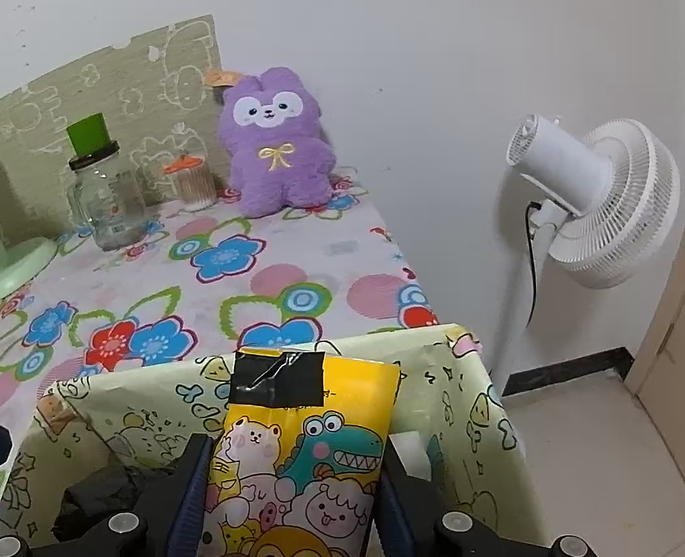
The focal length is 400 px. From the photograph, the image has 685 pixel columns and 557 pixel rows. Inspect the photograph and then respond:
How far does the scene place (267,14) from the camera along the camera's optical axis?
19.50 inches

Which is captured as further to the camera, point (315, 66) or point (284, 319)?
point (315, 66)

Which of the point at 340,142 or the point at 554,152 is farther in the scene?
the point at 340,142

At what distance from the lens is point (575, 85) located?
611 millimetres

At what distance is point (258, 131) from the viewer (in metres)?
0.482

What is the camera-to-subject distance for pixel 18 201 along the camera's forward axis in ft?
1.785

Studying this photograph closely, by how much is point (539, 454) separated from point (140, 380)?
1098 mm

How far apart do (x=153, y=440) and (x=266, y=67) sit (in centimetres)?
54.4

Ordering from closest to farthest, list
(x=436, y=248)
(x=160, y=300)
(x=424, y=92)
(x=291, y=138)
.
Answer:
(x=160, y=300) → (x=291, y=138) → (x=424, y=92) → (x=436, y=248)

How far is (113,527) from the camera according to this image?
0.199 ft

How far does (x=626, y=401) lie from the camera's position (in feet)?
3.384

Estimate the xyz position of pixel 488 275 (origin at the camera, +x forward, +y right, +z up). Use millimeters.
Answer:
(818, 310, 15)

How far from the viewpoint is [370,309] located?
33.2 cm

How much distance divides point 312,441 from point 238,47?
1.920 ft

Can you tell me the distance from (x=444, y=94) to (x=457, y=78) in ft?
0.125

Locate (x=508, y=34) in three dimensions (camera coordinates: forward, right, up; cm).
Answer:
(55.3, 29.0, 42.0)

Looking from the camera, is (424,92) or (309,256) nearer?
(309,256)

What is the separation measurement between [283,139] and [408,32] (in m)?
0.284

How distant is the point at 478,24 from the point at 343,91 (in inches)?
10.36

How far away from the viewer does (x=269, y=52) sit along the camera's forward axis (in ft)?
1.733

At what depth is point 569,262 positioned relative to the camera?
1.815ft

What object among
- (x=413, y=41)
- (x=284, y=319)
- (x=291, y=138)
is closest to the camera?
(x=284, y=319)

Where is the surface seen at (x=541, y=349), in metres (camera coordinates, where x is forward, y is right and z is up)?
(1.025, 0.565, -0.175)
